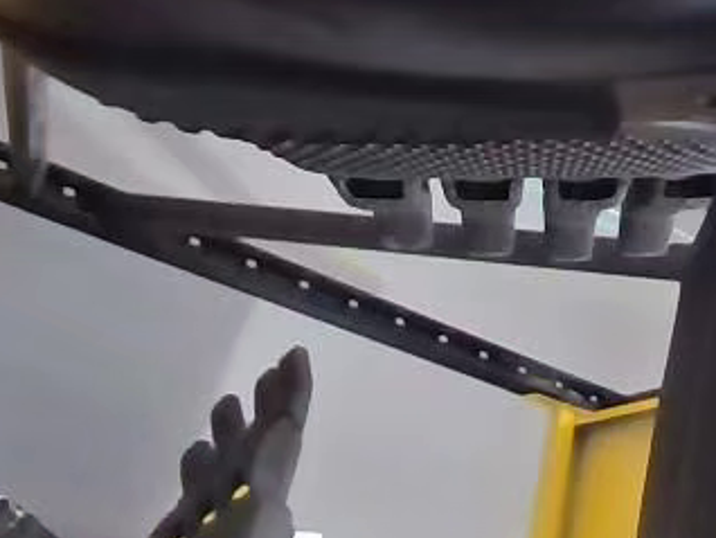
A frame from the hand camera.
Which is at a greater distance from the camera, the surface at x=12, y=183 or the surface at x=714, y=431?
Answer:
The surface at x=12, y=183
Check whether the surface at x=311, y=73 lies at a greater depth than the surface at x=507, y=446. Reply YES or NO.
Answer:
NO
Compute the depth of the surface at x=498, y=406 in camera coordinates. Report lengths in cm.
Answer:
75.9 centimeters
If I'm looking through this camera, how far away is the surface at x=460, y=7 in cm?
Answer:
4.5 centimeters
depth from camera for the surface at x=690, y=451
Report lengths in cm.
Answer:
6.3 centimeters
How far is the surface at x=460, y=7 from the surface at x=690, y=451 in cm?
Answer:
4.8 centimeters
